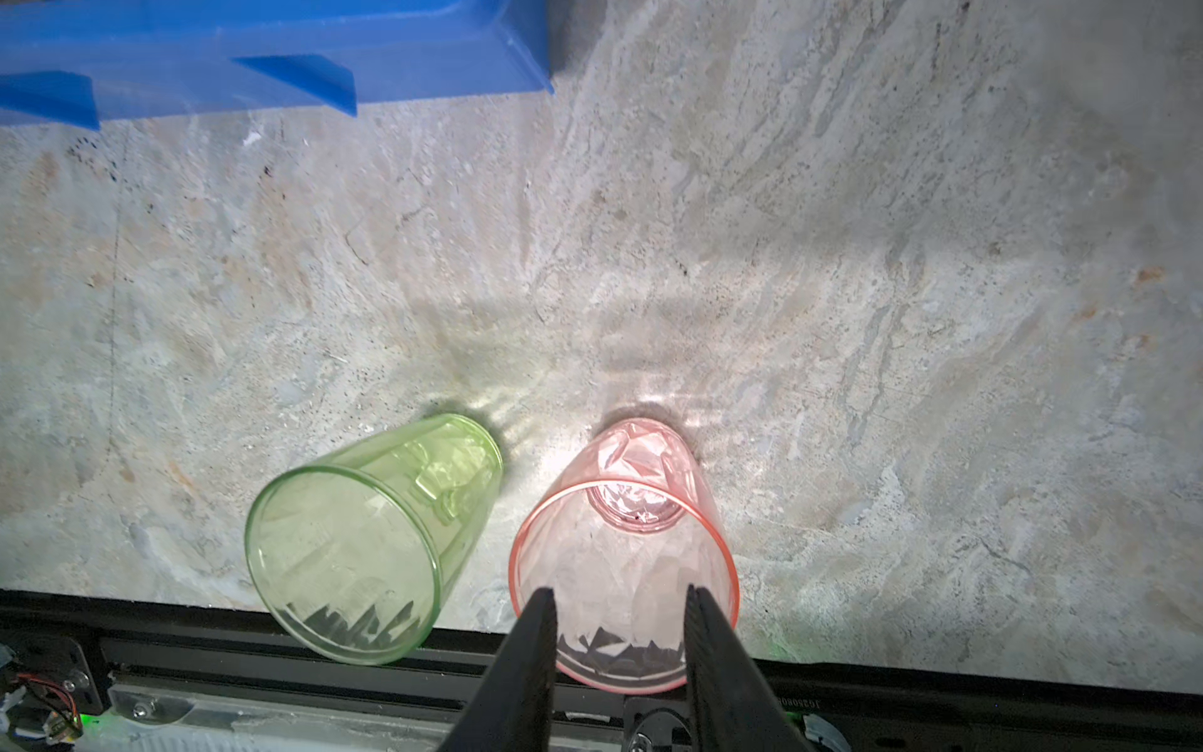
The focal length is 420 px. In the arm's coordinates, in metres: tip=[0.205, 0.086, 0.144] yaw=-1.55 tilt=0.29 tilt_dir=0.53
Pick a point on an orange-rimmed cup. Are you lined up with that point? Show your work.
Orange-rimmed cup: pixel (620, 539)
Where the gripper would land: (650, 410)
Offset right in the image ~ -0.015 m
Offset up in the image ~ -0.070 m
Image right, in the arm's axes = (cos(yaw), sin(yaw)) = (cos(-1.55), sin(-1.55)) = (0.021, -1.000)
Image up, in the arm's axes = (-sin(yaw), cos(yaw)) = (1.000, 0.021)
Move = offset right * image right + offset up * image up = -0.015 * (0.021, -1.000) + (-0.070) * (1.000, 0.021) = (-0.070, 0.014) m
Goal = tip + move = (0.205, 0.086) + (-0.070, 0.014) = (0.135, 0.100) m
Length of the move = sqrt((-0.070)**2 + 0.014**2) = 0.071 m
Lined up (within 0.02 m)? 0.071 >= 0.02, so no
